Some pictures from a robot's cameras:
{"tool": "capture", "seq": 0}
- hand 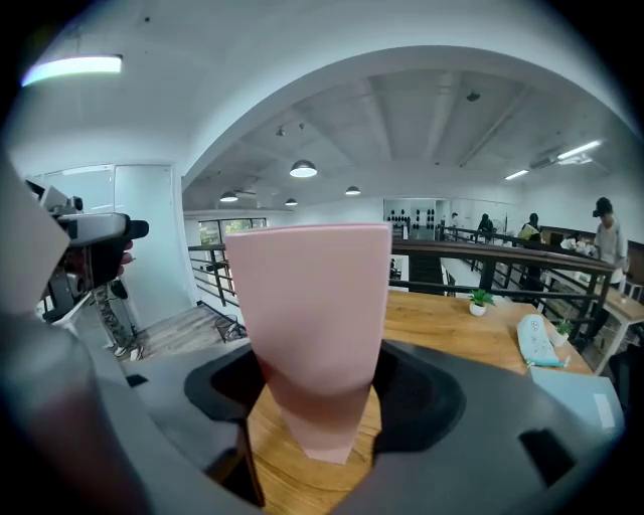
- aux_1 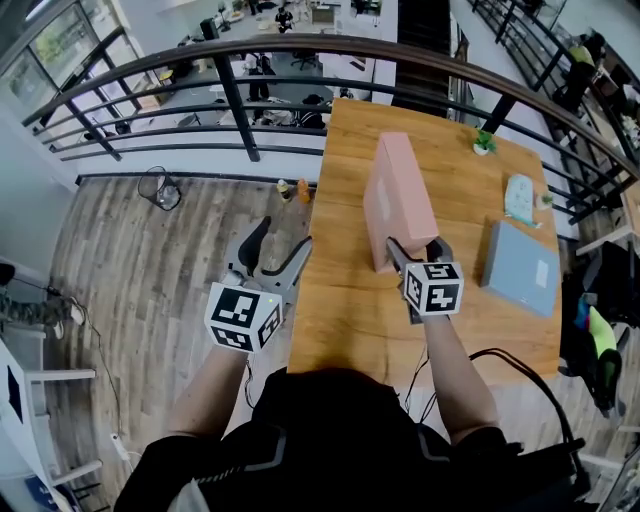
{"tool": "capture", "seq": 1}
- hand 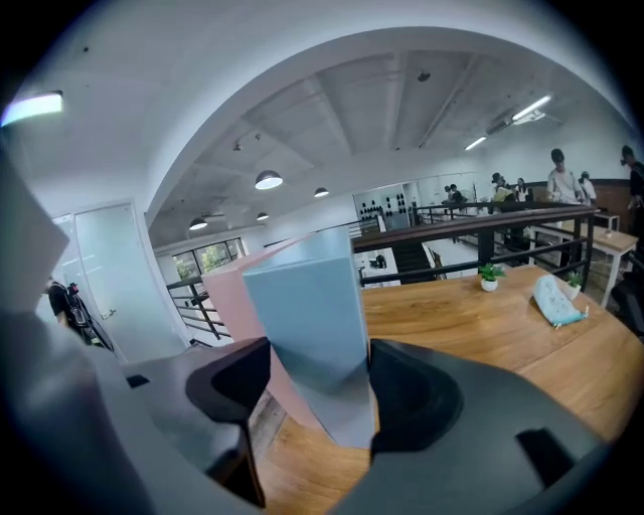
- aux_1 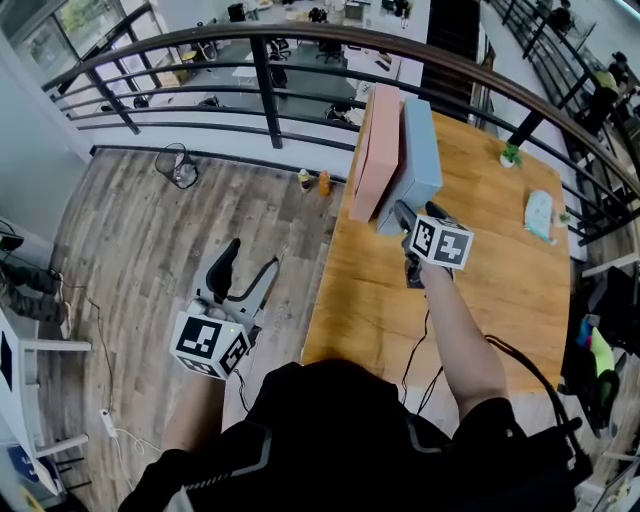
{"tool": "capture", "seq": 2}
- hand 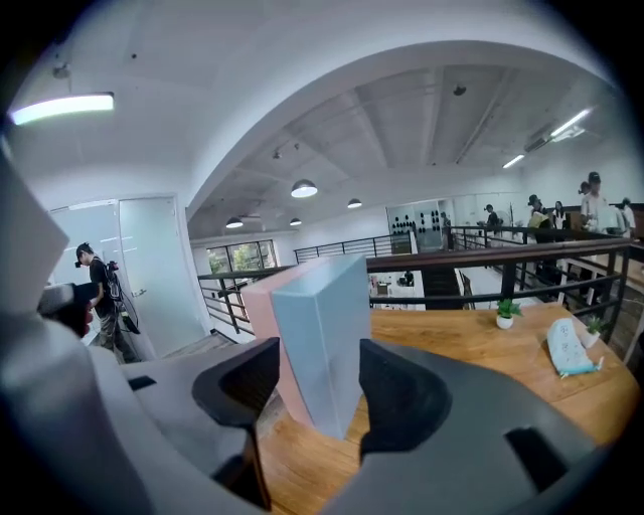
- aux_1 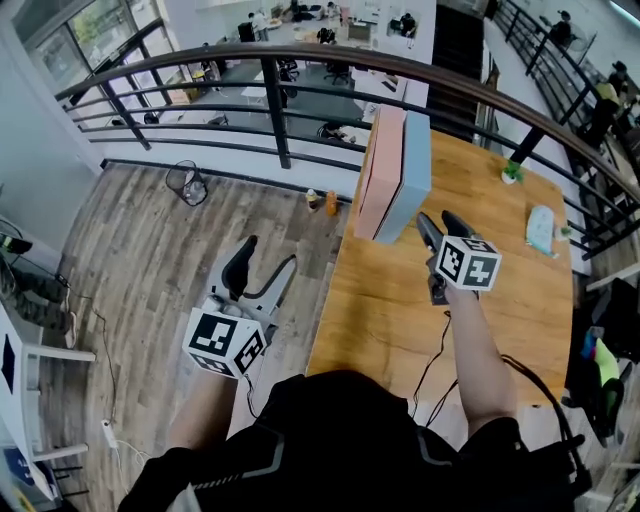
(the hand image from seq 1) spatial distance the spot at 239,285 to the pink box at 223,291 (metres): 0.02
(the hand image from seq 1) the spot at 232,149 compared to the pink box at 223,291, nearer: pink box at 223,291
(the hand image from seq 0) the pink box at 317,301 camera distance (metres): 0.05
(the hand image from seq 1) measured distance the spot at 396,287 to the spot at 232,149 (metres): 4.06
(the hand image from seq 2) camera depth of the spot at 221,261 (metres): 5.49
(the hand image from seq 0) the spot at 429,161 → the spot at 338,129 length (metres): 3.70
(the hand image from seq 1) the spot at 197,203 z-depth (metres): 4.07
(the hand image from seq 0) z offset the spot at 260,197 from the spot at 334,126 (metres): 1.88
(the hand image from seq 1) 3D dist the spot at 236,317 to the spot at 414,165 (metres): 7.00
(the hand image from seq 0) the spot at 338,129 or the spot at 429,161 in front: spot at 338,129
